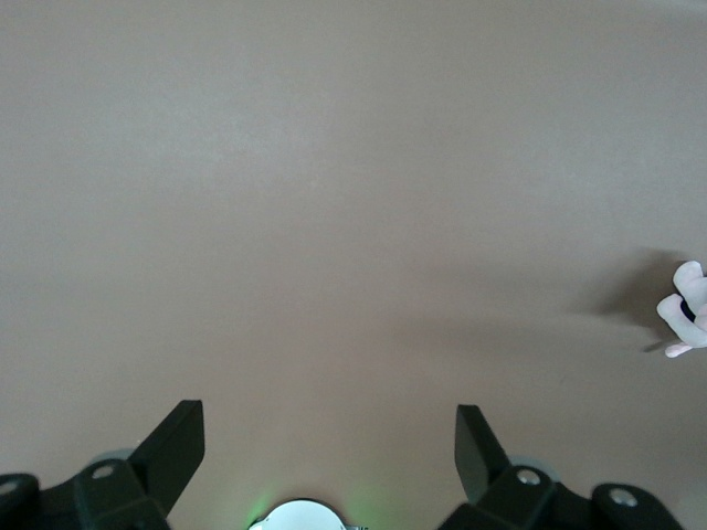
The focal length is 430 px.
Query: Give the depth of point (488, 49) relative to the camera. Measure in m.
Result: Maybe 0.578 m.
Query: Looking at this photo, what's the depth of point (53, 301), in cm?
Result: The camera is 65.7 cm from point (53, 301).
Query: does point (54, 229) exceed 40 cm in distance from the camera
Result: Yes.
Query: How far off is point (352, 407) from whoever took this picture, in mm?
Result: 673 mm from the camera.
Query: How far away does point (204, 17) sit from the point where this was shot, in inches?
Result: The camera is 22.9 in from point (204, 17).
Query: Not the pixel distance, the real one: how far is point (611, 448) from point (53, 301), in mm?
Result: ~902 mm
